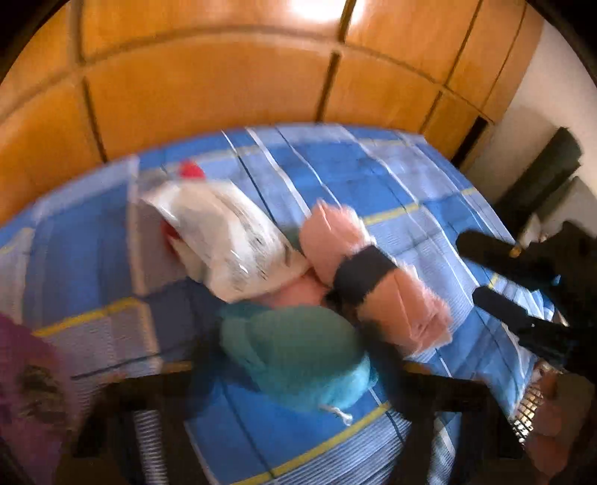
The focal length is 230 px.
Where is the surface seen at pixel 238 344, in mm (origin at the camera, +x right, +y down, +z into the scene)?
(-26, 37, 95)

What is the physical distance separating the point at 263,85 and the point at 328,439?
42.2 cm

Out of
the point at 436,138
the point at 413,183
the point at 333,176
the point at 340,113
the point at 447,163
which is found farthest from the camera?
the point at 436,138

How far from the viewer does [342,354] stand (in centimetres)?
9.5

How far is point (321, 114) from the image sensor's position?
0.364 m

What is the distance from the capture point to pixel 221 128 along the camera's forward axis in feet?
0.992

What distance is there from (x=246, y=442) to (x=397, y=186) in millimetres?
339

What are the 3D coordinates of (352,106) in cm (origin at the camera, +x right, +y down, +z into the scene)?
(11.2, -30.8, 37.3)

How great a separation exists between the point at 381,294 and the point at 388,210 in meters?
0.172

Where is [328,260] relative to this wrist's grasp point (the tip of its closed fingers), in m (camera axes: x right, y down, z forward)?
(0.021, -0.035, 0.020)

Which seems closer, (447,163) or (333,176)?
(333,176)

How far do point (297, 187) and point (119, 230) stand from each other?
0.636 ft

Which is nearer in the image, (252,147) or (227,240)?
(227,240)

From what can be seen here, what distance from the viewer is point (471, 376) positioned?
0.159 meters

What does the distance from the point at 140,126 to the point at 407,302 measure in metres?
0.367

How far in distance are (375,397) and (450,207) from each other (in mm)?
317

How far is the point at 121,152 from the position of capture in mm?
235

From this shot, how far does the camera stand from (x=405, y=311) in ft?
0.365

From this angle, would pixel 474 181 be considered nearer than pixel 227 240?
No

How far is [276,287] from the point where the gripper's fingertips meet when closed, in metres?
0.025

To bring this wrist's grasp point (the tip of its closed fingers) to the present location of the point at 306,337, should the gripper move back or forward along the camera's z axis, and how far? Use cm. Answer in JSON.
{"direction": "back", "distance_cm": 3.6}

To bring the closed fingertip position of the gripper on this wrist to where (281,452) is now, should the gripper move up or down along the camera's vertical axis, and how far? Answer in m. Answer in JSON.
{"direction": "down", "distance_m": 0.092}

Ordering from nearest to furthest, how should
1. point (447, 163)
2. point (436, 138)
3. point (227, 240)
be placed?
point (227, 240) < point (447, 163) < point (436, 138)

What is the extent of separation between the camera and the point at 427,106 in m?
0.437

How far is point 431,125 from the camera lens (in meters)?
0.513

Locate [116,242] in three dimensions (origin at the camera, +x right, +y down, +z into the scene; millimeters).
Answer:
(-168, -17, 165)

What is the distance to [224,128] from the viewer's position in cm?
30.6
